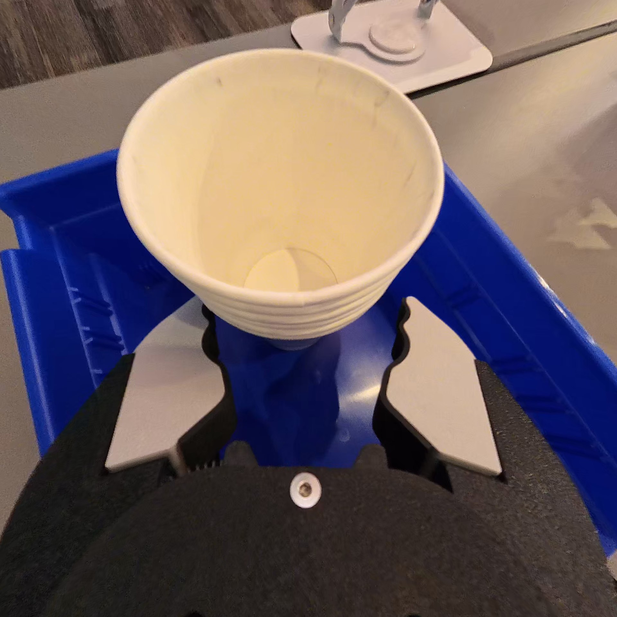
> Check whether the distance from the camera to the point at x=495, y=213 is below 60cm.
yes
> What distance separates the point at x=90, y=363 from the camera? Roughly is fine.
12cm
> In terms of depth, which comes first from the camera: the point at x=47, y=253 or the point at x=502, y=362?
the point at x=47, y=253
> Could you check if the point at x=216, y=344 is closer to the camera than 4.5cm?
no
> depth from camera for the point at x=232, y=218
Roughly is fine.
12cm
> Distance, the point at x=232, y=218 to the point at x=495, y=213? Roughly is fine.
27cm
